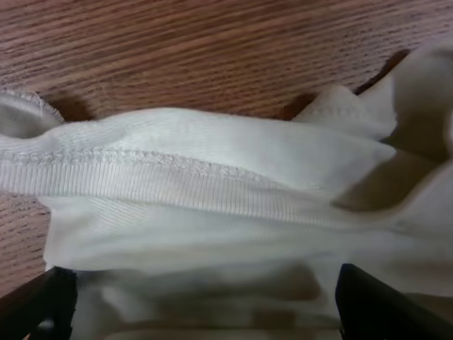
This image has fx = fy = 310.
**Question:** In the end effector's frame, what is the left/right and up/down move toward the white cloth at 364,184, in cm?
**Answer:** Right by 5.5 centimetres / up by 2.1 centimetres.

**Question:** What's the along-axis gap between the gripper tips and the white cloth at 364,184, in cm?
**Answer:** 2.2 centimetres.

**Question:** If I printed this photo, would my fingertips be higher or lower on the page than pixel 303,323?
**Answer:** Higher.

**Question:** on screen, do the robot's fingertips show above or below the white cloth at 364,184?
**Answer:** Below.

